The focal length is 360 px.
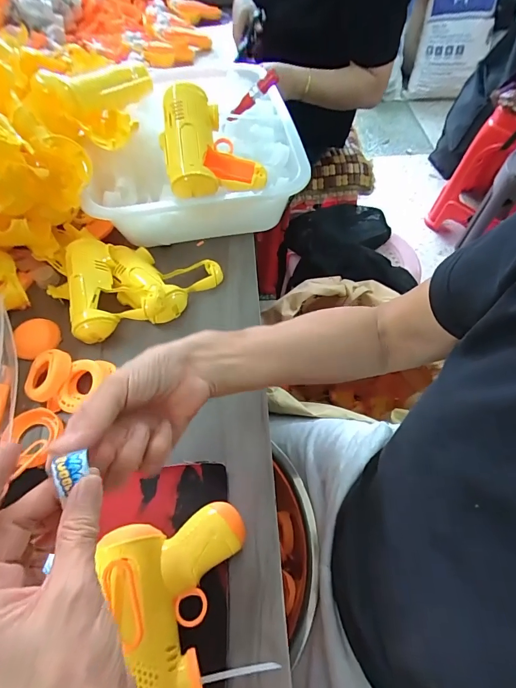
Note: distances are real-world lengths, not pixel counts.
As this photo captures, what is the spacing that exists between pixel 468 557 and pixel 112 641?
18.2 cm

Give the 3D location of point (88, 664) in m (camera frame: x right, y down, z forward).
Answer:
(-0.071, 0.134, 0.151)

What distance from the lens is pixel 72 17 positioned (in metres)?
0.929

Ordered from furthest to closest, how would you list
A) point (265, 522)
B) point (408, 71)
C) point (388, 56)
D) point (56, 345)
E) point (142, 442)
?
1. point (408, 71)
2. point (388, 56)
3. point (56, 345)
4. point (265, 522)
5. point (142, 442)

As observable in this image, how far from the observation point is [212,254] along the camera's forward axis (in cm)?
51.4

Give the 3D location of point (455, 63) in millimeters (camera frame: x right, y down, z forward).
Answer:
(1006, -1429, 1846)

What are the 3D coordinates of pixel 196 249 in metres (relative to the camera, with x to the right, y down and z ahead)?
(-0.090, -0.136, 0.524)

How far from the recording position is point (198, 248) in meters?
0.523

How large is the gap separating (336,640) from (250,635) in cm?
12.8

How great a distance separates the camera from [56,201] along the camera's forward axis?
1.557 feet

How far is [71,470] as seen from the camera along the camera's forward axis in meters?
0.202

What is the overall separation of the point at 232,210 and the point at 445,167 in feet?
5.089

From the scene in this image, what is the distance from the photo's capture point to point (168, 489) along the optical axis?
343 mm

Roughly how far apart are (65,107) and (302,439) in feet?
1.868

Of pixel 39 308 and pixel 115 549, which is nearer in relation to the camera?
pixel 115 549

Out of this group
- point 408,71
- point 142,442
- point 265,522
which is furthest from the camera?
point 408,71

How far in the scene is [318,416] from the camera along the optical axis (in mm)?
579

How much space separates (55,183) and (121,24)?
0.814 meters

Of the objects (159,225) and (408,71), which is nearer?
(159,225)

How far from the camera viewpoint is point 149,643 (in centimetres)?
24.4

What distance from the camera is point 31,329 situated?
0.439 metres

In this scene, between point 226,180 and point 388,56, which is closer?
point 226,180

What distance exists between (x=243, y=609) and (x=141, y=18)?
128.6 centimetres
